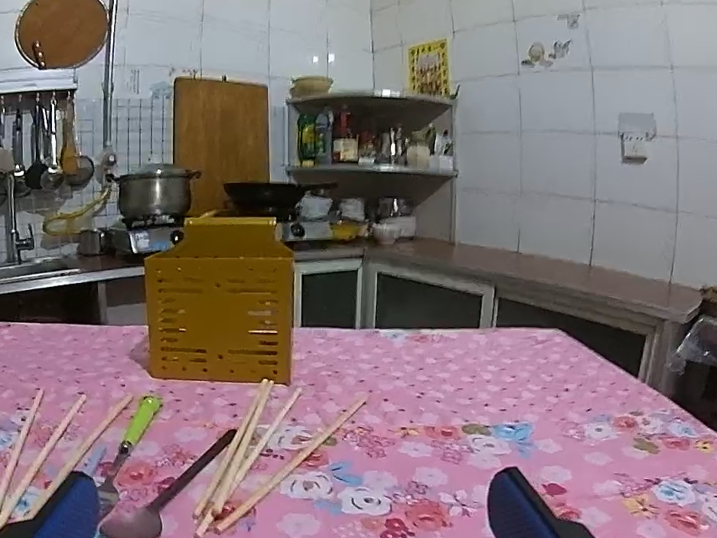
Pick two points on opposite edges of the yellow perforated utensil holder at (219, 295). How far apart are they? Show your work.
Real size ≈ 15.2 cm
Opposite edges: (146, 297), (292, 300)
Size in pixels = √((292 − 146)² + (300 − 297)²) = 146 px
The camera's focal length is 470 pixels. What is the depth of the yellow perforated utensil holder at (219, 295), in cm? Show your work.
Distance = focal length × real size / size in pixels = 470 × 15.2 / 146 = 48.9 cm
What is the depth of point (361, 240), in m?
1.867
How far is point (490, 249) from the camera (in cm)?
177.8
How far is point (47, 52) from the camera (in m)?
1.363
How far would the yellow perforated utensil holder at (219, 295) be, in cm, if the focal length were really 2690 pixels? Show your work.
Distance = focal length × real size / size in pixels = 2690 × 15.2 / 146 = 280.1 cm
